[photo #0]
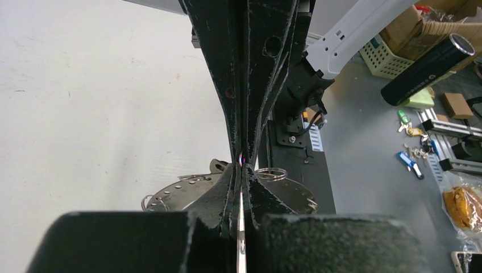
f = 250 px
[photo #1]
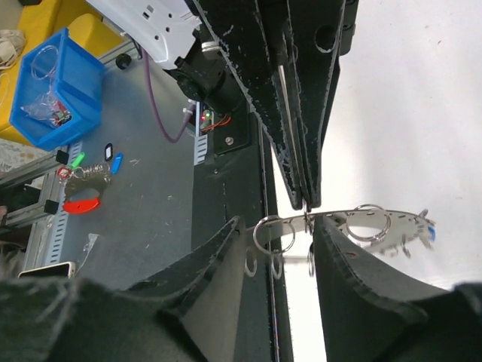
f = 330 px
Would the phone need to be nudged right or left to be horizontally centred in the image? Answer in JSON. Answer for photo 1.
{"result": "right"}
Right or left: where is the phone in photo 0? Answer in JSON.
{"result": "right"}
